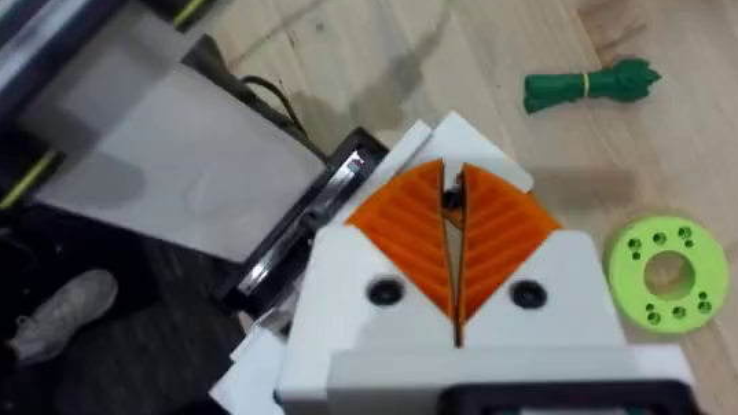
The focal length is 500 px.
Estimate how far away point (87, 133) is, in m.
0.14
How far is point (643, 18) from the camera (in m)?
0.40
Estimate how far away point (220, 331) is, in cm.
137.3
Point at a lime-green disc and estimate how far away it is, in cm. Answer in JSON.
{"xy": [674, 309], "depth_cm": 38.8}
